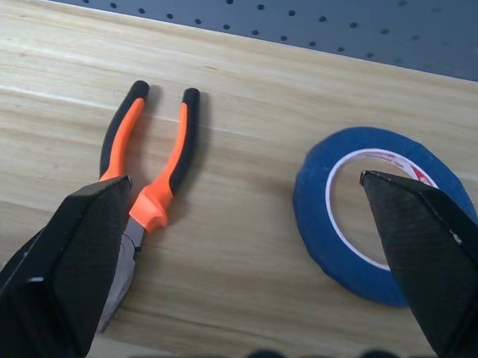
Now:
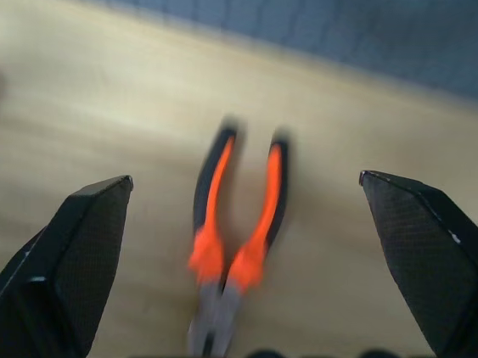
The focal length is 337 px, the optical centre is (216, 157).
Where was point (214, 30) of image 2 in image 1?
[135, 15]
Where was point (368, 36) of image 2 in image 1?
[271, 3]
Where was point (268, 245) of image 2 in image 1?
[174, 187]
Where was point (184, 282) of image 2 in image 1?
hidden
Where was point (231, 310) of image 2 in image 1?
[133, 248]
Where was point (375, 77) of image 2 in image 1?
[289, 47]
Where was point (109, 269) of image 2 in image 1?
on the gripper
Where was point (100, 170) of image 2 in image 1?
[14, 135]
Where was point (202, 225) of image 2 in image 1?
[107, 171]
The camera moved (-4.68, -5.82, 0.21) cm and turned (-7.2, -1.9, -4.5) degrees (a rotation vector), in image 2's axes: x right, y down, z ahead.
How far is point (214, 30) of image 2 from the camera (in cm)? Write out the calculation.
Match in image 1: (135, 15)
Lens distortion: small
With the camera's turn undone = (135, 15) rotated by (7.2, 1.9, 4.5) degrees = (156, -43)
Shift in y = -43 - 30 = -73 px
Pixels from centre = -43 - 157 = -200 px
Depth = (focal length * move down - pixels from centre * move ahead) / shift = (337 * (-5.82) - (-200) * 0.21) / (-73) = (-1961.34 - (-42)) / (-73) = -1919.34 / (-73) = 26.3 cm
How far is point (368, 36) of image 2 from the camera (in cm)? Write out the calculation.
Match in image 1: (271, 3)
Lens distortion: small
With the camera's turn undone = (271, 3) rotated by (7.2, 1.9, 4.5) degrees = (301, -47)
Shift in y = -47 - 36 = -83 px
Pixels from centre = -47 - 157 = -204 px
Depth = (focal length * move down - pixels from centre * move ahead) / shift = (337 * (-5.82) - (-204) * 0.21) / (-83) = (-1961.34 - (-42.84)) / (-83) = -1918.5 / (-83) = 23.1 cm
